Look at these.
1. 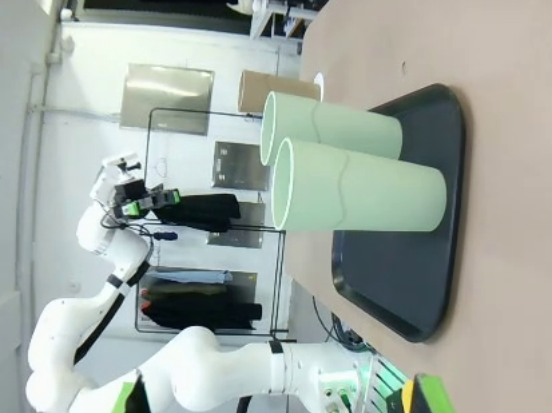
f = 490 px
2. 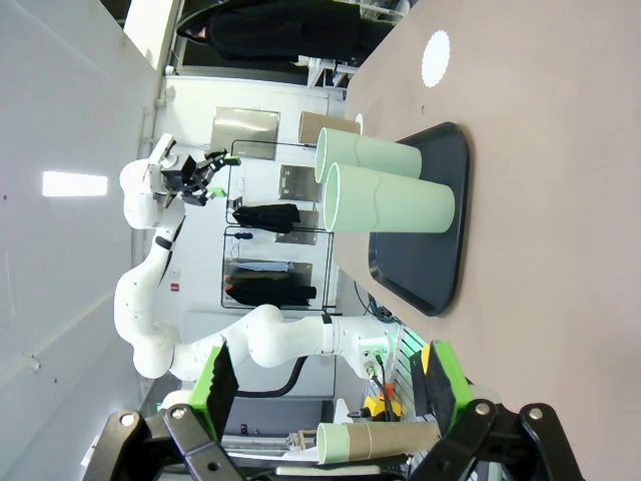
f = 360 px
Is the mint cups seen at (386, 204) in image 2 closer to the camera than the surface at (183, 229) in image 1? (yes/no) Yes
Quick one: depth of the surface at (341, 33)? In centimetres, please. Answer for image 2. 204 centimeters
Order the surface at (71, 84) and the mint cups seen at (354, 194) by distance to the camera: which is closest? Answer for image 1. The mint cups seen at (354, 194)
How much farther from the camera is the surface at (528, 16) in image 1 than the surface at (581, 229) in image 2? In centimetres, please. 9 centimeters
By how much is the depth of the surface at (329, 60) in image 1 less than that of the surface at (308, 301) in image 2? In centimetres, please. 326 centimeters
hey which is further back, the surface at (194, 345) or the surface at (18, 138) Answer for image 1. The surface at (18, 138)
